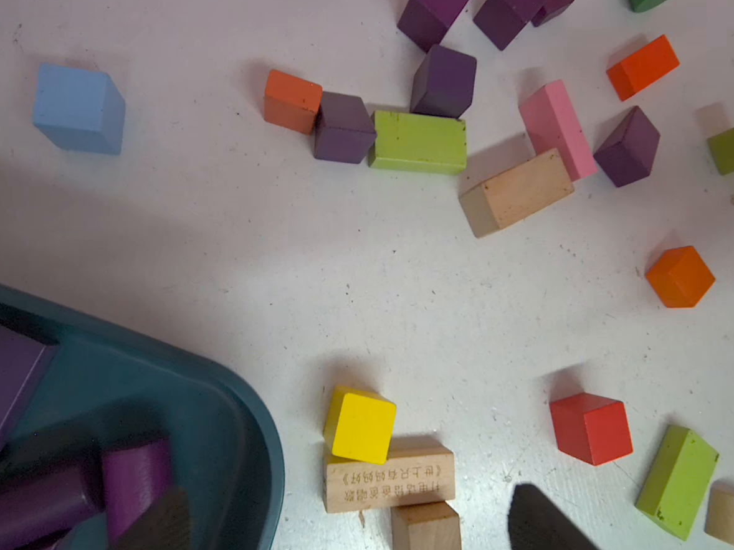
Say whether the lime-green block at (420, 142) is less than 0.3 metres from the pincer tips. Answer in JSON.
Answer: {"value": true}
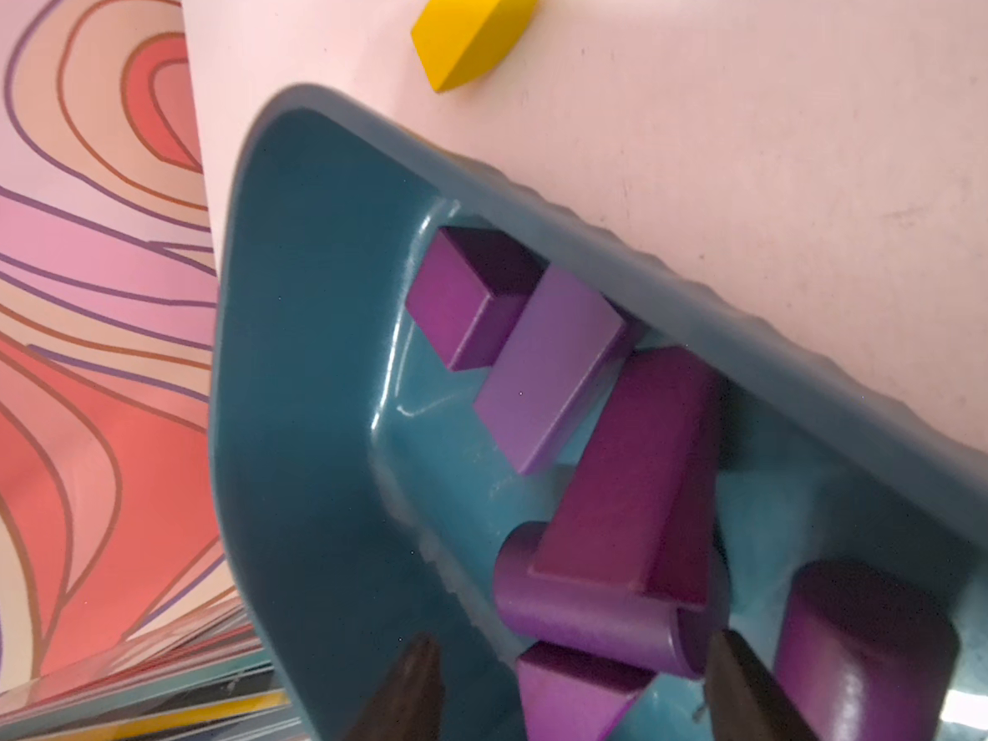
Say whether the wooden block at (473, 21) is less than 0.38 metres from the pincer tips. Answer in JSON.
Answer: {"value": true}
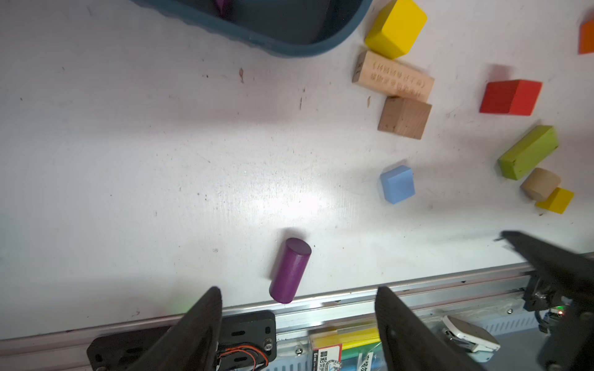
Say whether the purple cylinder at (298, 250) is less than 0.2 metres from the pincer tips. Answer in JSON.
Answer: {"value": true}
